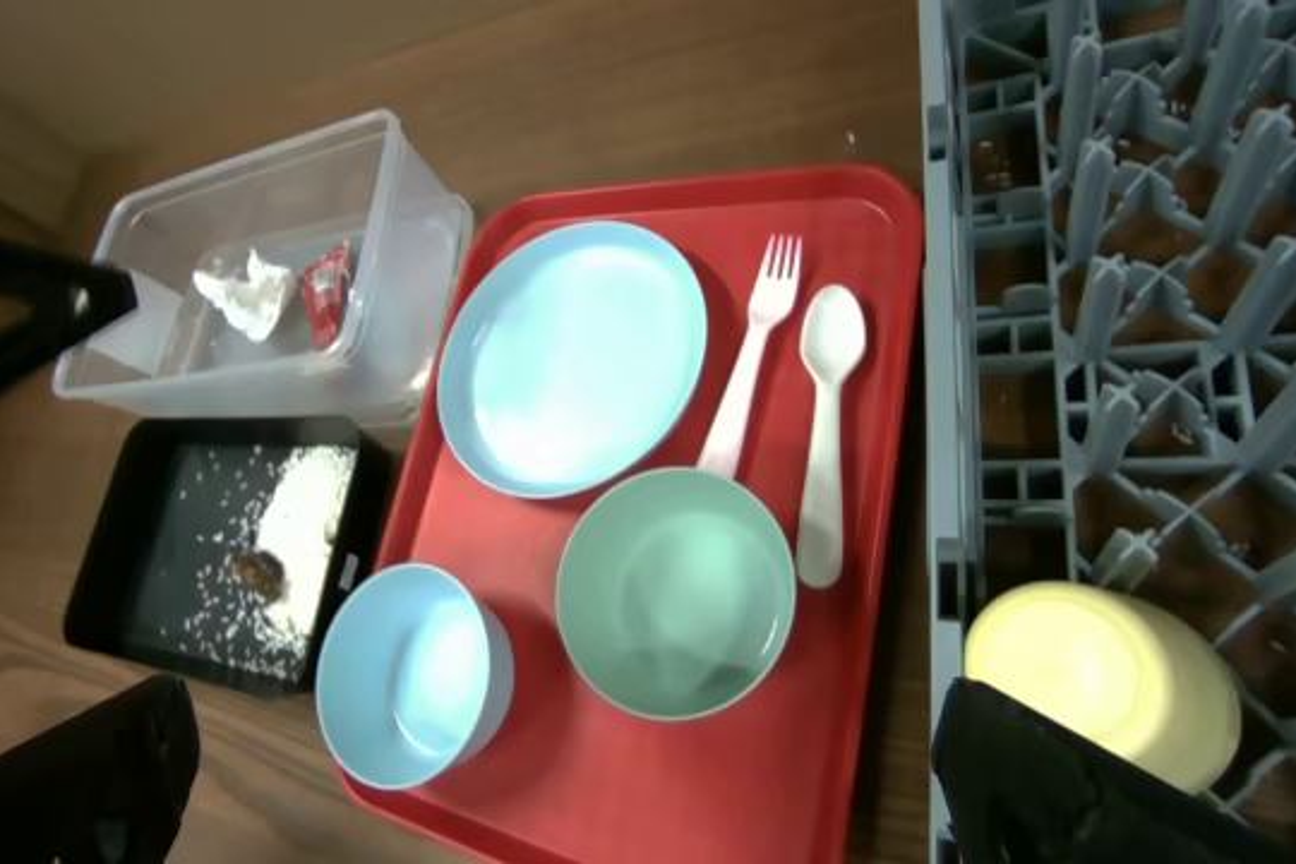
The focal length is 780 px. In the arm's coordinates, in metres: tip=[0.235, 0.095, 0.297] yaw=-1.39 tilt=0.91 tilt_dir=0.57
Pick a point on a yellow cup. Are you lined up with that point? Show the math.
Yellow cup: at (1105, 685)
Where the gripper would land, going straight down: (871, 743)
Gap right in the image: about 0.081 m
Gap up in the image: about 0.015 m
Image right, in the arm's axes = (cos(yaw), sin(yaw)) = (cos(-1.39), sin(-1.39)) = (0.180, -0.984)
Image up, in the arm's axes = (-sin(yaw), cos(yaw)) = (0.984, 0.180)
Move = gap right * image right + gap up * image up = 0.081 * (0.180, -0.984) + 0.015 * (0.984, 0.180) = (0.029, -0.077) m
Target = tip + move = (0.235, 0.095) + (0.029, -0.077) = (0.264, 0.018) m
Distance to move = sqrt(0.029^2 + (-0.077)^2) = 0.082 m
Lined up (within 0.02 m)? 0.082 >= 0.02, so no
